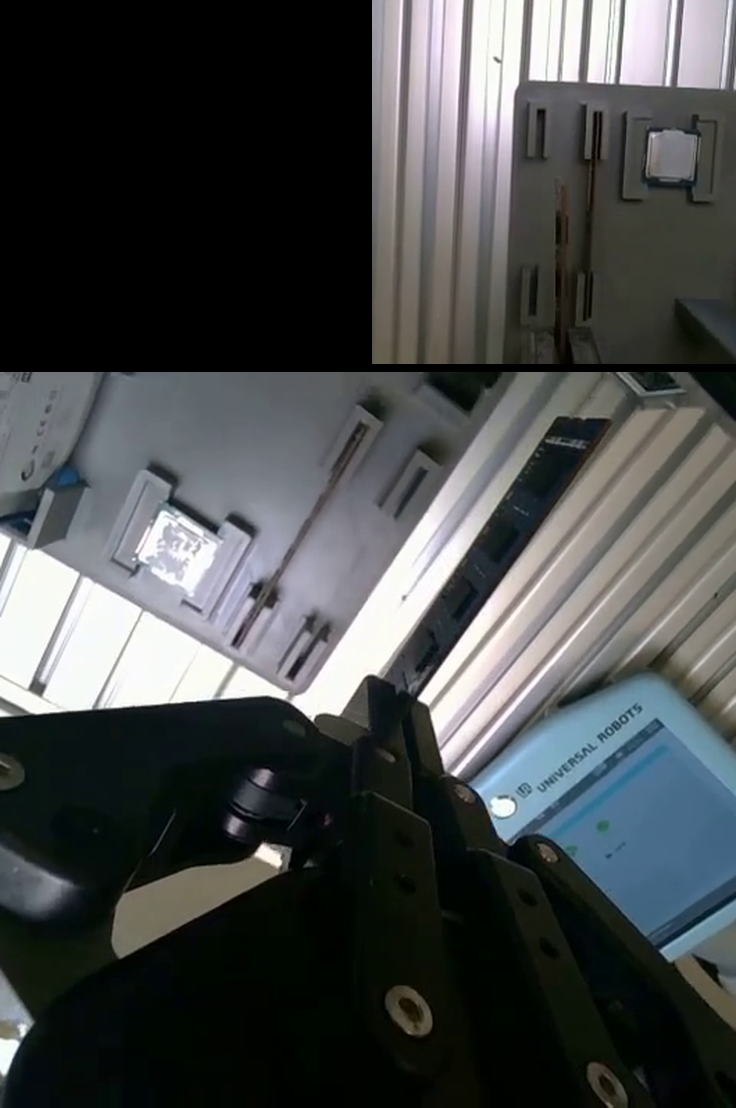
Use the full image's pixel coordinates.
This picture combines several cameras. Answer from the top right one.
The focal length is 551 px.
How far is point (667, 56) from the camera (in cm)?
37.0
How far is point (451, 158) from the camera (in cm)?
37.4
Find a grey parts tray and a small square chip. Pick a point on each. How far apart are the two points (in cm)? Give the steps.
Grey parts tray: pixel (658, 256), depth ≈ 37.7 cm
Small square chip: pixel (672, 153), depth ≈ 35.9 cm
Gap across the image ≈ 6.9 cm
Depth gap = 37.7 - 35.9 = 1.8 cm
Total distance = √(gap across the image² + depth gap²) = √(6.9² + 1.8²) = 7.1 cm
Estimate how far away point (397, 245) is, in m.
0.38
